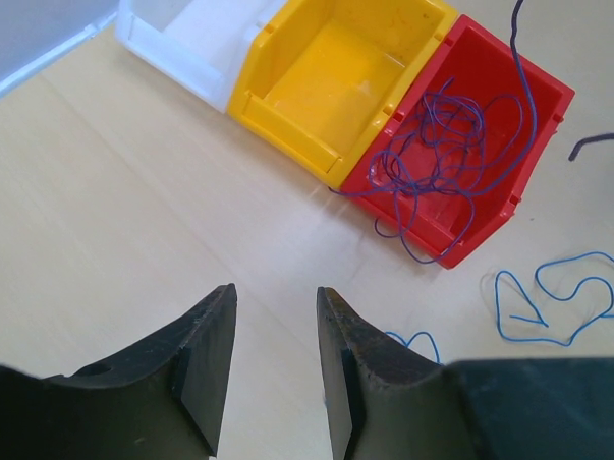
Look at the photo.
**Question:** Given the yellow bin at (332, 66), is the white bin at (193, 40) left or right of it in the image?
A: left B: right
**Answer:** A

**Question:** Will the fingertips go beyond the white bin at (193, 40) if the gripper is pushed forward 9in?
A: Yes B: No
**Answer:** B

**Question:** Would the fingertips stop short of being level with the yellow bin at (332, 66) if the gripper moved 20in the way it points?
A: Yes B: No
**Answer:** B

